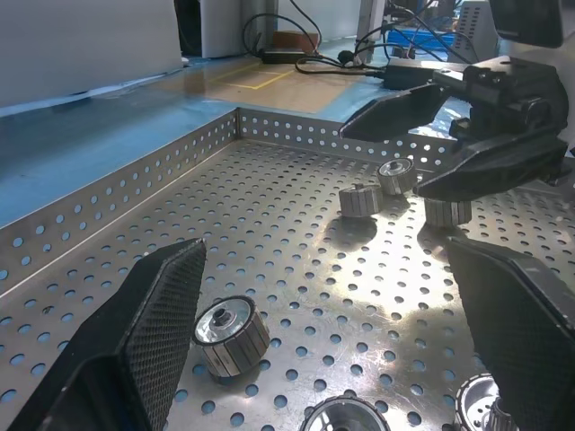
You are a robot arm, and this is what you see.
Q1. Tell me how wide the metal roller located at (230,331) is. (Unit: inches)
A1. 1.2in

